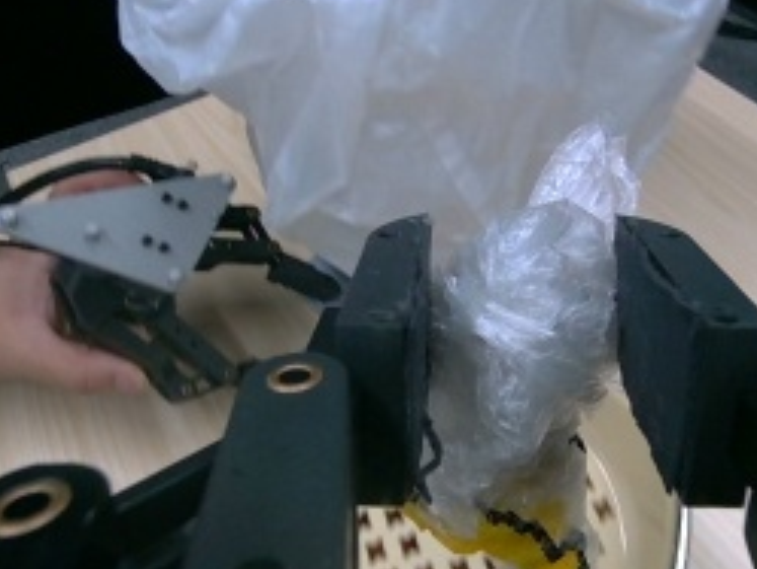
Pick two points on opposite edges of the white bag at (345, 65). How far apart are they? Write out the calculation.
Physical span ≈ 23.5 cm
Endpoints: (141, 65), (694, 65)
Span in the image = 694 − 141 = 553 px
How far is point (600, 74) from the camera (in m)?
0.269
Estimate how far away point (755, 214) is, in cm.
45.5
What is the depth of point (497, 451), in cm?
9.6
